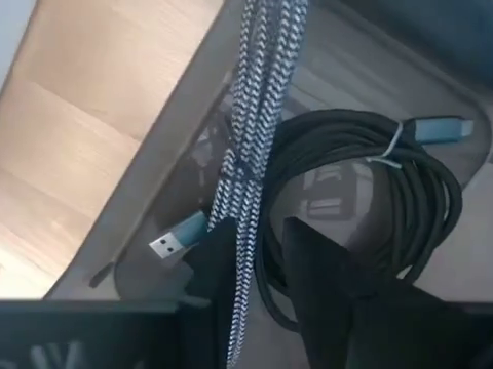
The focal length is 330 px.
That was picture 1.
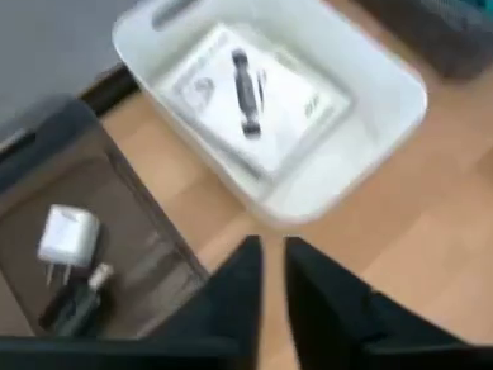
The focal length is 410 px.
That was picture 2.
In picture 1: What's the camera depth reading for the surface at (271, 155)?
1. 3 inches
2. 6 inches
2.

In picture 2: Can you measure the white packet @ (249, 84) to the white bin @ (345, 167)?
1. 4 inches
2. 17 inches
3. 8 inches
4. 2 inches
1.

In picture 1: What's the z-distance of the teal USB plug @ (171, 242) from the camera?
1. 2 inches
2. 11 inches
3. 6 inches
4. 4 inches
3.

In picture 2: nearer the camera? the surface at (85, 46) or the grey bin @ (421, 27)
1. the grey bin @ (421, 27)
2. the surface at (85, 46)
1.

